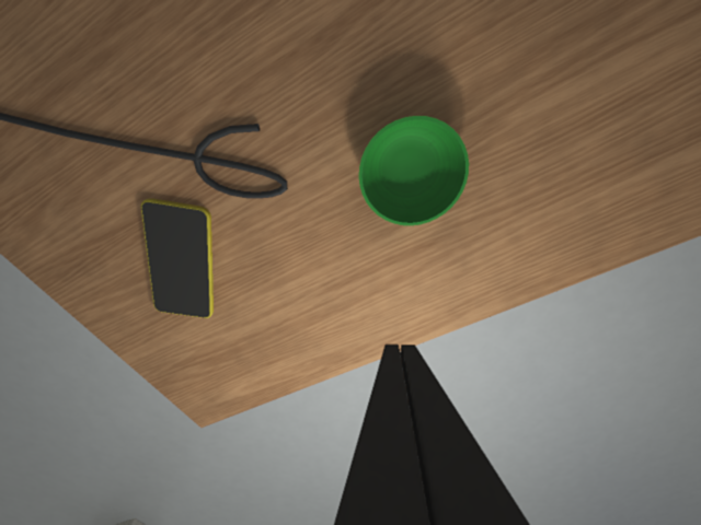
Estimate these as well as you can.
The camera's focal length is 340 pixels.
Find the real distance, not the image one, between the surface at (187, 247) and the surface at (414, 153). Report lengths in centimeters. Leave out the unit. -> 26
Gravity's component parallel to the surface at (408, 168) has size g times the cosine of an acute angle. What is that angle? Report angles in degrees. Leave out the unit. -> 90
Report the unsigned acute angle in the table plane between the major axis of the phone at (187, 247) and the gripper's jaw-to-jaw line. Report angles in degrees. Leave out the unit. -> 81
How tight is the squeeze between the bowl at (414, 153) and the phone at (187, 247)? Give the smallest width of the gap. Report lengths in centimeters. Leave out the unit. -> 16
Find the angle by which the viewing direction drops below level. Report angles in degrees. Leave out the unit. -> 61
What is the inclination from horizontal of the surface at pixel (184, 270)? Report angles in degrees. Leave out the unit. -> 0
